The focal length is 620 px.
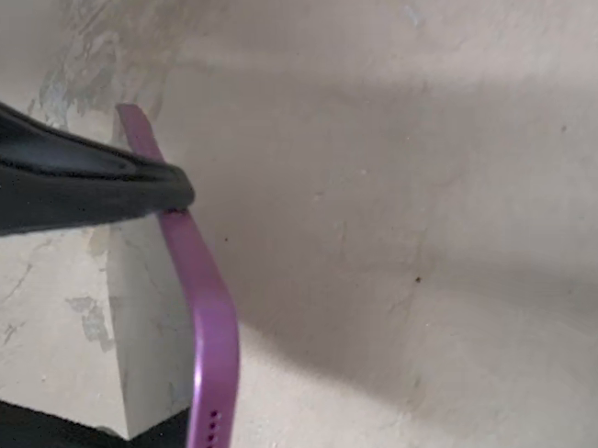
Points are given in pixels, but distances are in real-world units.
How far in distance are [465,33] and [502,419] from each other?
10.5cm

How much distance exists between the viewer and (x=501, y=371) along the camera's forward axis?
0.167 metres

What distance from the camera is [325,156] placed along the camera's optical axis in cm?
21.5

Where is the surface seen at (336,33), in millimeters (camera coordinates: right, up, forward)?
(12, 62, 223)

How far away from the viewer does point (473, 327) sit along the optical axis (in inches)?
6.84

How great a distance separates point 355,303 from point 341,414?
1.29 inches

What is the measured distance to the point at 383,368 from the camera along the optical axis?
0.187 m

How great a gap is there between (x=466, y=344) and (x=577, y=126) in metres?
0.061

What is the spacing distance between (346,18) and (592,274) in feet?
0.377

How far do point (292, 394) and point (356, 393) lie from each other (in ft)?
0.080

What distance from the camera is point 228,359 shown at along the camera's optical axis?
0.338ft

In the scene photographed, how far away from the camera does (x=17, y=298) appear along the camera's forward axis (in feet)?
1.046

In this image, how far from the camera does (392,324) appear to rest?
18.8 centimetres

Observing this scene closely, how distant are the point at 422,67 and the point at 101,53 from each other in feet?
0.595

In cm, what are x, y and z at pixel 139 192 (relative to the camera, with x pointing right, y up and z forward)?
(-3.3, 0.6, 12.6)

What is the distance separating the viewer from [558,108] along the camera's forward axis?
173mm

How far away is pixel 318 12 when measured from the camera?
0.230 metres

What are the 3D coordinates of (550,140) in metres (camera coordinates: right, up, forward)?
(0.066, 0.020, 0.172)
